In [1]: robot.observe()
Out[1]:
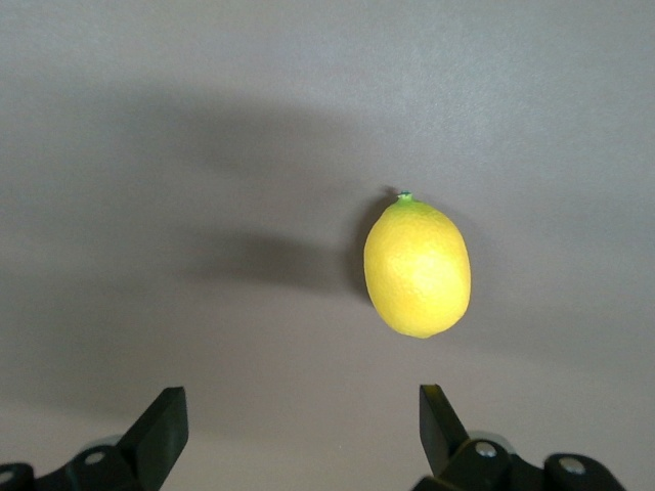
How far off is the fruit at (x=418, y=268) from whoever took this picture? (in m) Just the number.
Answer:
0.217
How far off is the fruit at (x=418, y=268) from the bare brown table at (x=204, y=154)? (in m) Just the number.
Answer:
0.157
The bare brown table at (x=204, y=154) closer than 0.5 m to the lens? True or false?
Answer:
true
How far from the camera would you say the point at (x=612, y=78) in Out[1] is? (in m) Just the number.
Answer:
0.238
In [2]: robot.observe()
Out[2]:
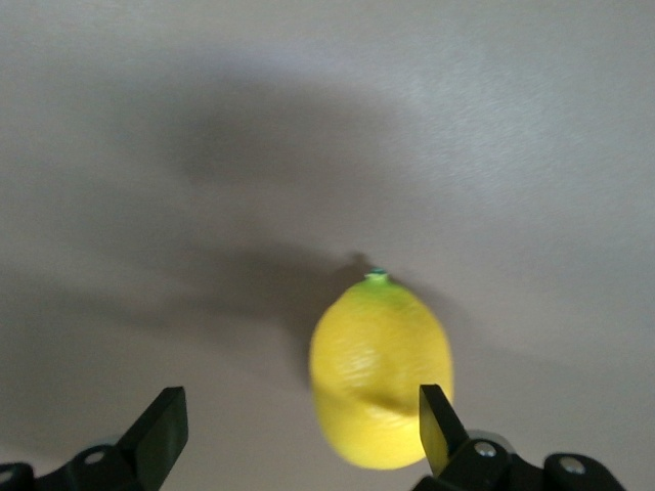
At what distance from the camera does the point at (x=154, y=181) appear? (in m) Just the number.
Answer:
0.191
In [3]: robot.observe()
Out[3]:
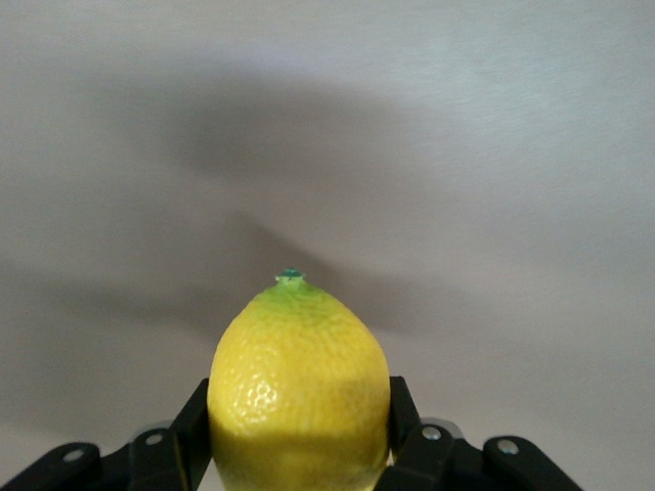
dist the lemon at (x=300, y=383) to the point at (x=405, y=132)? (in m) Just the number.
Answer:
0.120
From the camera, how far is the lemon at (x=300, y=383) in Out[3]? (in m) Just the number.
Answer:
0.117
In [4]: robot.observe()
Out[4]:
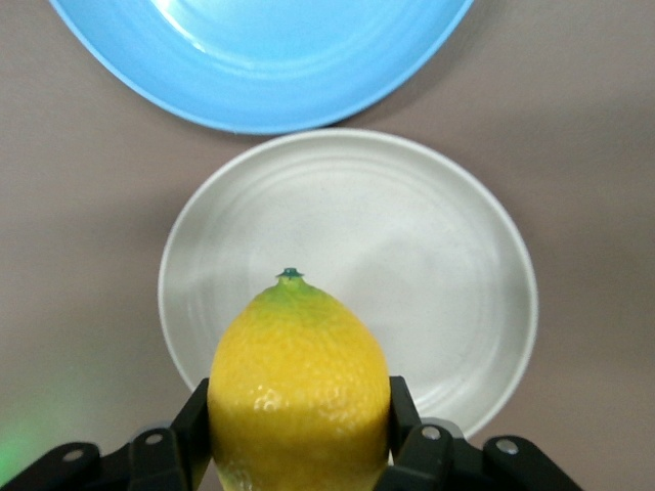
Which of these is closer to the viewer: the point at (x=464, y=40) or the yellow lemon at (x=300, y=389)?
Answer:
yellow lemon at (x=300, y=389)
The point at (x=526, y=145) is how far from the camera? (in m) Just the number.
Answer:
0.206
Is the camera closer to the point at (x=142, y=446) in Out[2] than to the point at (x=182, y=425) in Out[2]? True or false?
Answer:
true
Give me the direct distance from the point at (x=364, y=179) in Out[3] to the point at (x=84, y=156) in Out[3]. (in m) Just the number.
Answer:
0.141
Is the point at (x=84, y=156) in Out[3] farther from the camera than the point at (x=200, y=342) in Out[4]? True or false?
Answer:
false
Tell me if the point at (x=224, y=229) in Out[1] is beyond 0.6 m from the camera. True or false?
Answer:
false
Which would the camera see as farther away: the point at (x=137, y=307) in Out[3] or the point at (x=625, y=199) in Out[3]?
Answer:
point at (x=137, y=307) in Out[3]
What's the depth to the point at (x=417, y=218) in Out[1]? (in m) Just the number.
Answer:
0.224
